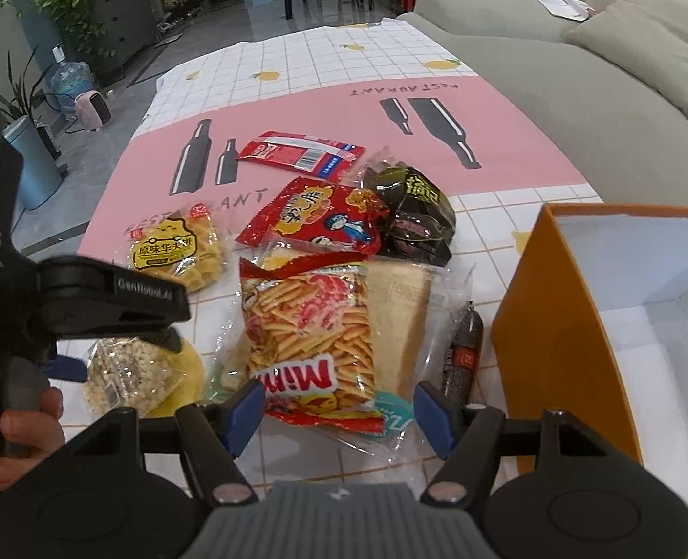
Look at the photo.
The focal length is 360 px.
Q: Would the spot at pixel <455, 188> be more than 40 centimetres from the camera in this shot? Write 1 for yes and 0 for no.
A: 0
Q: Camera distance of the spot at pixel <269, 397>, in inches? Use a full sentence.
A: In this image, the depth of the spot at pixel <269, 397> is roughly 6.6 inches.
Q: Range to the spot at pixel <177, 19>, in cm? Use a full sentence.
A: From where the picture was taken, the spot at pixel <177, 19> is about 309.3 centimetres away.
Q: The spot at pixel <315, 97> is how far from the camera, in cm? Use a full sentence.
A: Measured from the camera, the spot at pixel <315, 97> is 46.4 centimetres away.
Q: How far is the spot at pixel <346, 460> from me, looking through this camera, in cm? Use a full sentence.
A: The distance between the lens and the spot at pixel <346, 460> is 19.5 centimetres.
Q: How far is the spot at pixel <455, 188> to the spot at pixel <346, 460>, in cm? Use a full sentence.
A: A string stretched from the spot at pixel <455, 188> to the spot at pixel <346, 460> would measure 25.1 centimetres.
